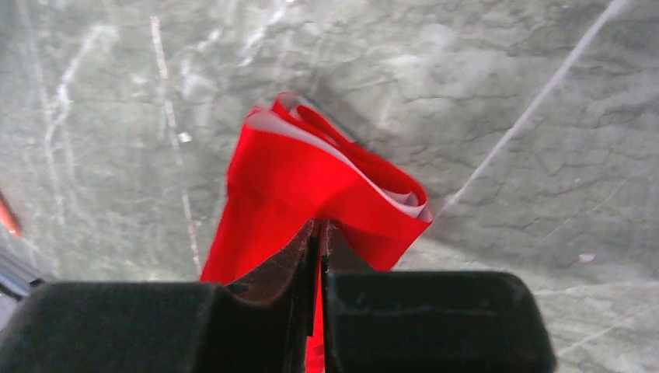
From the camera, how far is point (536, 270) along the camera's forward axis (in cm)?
13.1

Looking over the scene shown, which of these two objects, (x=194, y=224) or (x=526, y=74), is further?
(x=194, y=224)

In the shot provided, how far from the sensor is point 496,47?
0.109m

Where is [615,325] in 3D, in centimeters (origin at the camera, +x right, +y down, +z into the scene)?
(10.5, 5.3, 12.6)

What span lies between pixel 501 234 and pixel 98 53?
0.244 m

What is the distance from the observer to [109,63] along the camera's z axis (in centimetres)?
20.3

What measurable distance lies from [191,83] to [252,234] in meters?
0.086

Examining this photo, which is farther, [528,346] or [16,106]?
[16,106]

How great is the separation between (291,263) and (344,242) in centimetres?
2.5

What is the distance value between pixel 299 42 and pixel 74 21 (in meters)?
0.162

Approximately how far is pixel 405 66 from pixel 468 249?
0.259 ft

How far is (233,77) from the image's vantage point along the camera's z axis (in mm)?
163

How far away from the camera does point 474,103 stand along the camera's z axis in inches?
4.65

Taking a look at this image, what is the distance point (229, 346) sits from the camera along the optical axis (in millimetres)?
40

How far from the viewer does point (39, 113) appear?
0.269 meters

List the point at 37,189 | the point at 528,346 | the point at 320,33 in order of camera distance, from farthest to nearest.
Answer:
1. the point at 37,189
2. the point at 320,33
3. the point at 528,346

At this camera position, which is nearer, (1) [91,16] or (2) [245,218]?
(2) [245,218]

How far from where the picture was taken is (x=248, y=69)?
157mm

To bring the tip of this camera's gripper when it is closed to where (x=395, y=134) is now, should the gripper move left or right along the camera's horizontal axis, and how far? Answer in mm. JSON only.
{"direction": "right", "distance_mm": 30}

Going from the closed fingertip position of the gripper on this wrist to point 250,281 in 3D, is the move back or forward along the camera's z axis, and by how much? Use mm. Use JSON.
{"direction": "back", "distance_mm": 69}

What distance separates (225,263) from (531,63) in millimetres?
160

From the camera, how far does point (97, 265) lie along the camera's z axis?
1.114 ft

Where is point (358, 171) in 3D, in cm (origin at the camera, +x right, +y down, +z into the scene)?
(0.9, -0.5, 13.3)

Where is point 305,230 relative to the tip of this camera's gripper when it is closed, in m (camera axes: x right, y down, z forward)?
(-0.006, -0.001, -0.020)

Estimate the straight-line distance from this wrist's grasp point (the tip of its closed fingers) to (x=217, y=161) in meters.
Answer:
0.082

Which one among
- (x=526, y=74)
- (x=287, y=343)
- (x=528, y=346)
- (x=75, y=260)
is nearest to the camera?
(x=528, y=346)

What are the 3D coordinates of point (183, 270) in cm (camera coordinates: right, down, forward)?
(-11.9, 6.7, 26.1)
